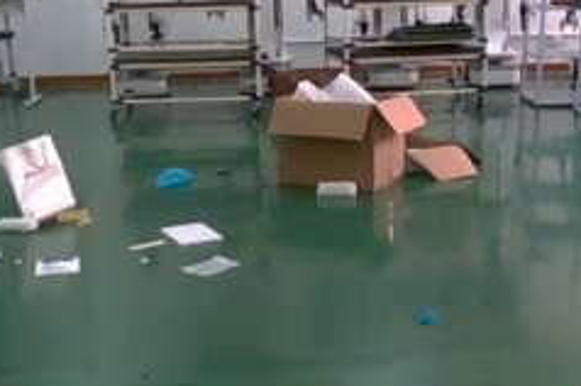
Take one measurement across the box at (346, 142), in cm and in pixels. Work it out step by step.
Physical size ≈ 57.4 cm
Edges: (274, 142), (404, 142)
Size in the image = 404 - 274 = 130 px
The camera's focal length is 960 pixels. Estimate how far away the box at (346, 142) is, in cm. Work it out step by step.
Depth = focal length × physical size / size in the image = 960 × 57.4 / 130 = 423.9 cm
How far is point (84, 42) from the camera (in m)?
6.082
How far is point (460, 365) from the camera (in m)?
2.631
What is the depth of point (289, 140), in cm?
423.3
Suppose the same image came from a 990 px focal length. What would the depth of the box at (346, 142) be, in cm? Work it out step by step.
Depth = focal length × physical size / size in the image = 990 × 57.4 / 130 = 437.1 cm
